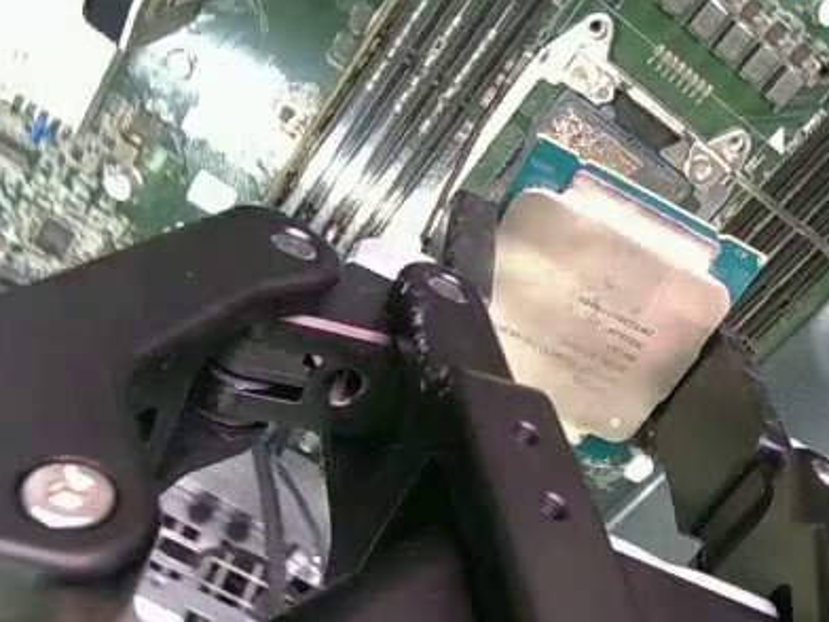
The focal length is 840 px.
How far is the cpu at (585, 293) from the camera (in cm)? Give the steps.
Physical size ≈ 4.1 cm
Edges: (495, 242), (696, 358)
Apparent size = √((696 − 495)² + (358 − 242)²) = 232 px
Depth = focal length × physical size ÷ apparent size = 840 × 4.1 ÷ 232 = 14.8 cm
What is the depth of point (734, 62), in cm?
24.9
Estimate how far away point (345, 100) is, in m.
0.255
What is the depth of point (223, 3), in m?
0.242
